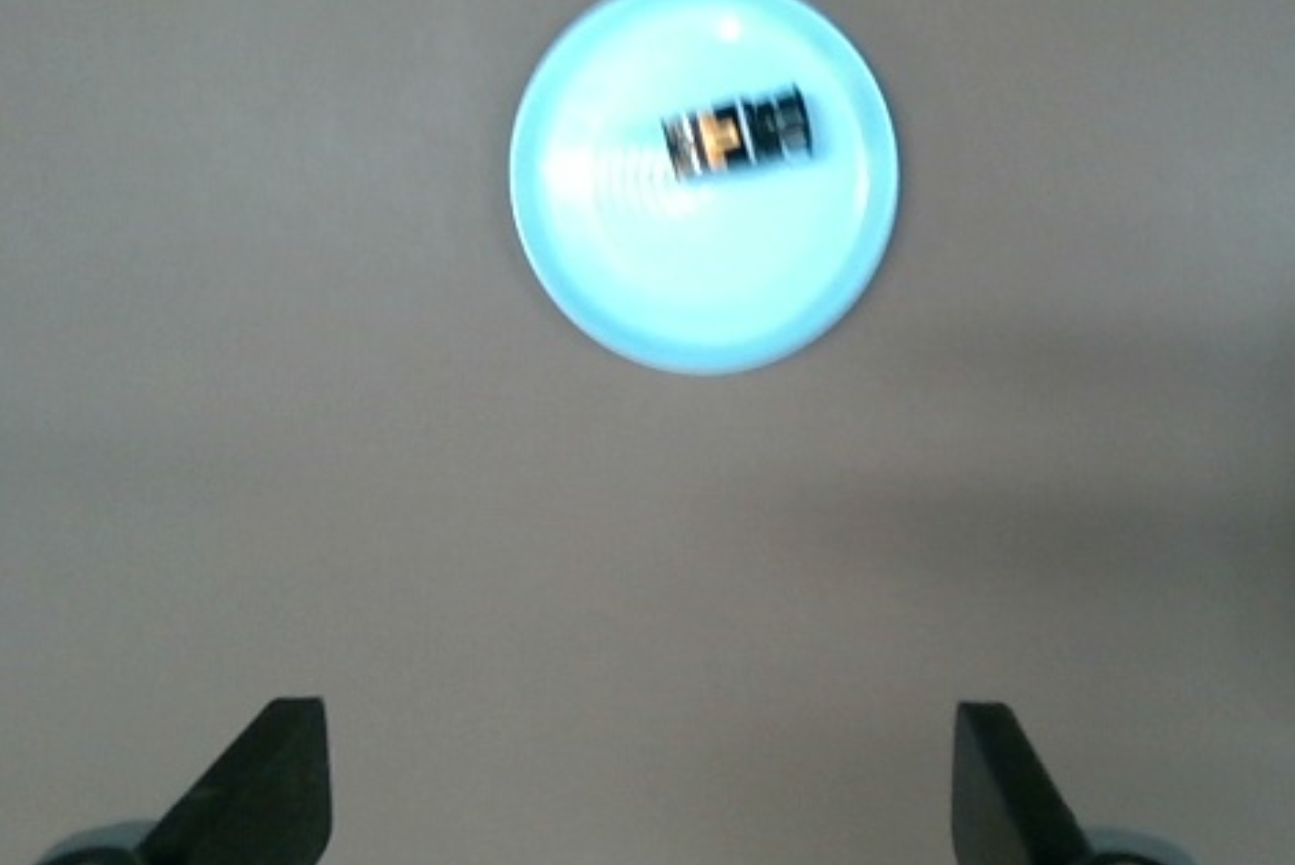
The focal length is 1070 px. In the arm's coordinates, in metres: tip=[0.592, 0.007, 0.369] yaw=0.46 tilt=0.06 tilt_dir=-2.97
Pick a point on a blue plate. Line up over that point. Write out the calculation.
Blue plate: pixel (714, 275)
Going straight down, the gripper lands at: (732, 428)
Offset right in the image ≈ -0.008 m
Offset up in the image ≈ 0.076 m
Image right, in the arm's axes = (cos(yaw), sin(yaw)) = (cos(0.46), sin(0.46)) = (0.896, 0.444)
Image up, in the arm's axes = (-sin(yaw), cos(yaw)) = (-0.444, 0.896)
Move = offset right × image right + offset up × image up = -0.008 × (0.896, 0.444) + 0.076 × (-0.444, 0.896) = (-0.041, 0.065) m
New position = tip + move = (0.592, 0.007) + (-0.041, 0.065) = (0.551, 0.072) m
Length of the move = √((-0.041)² + 0.065²) = 0.077 m
Lined up to begin with (within 0.02 m)? 0.077 ≥ 0.02, so no
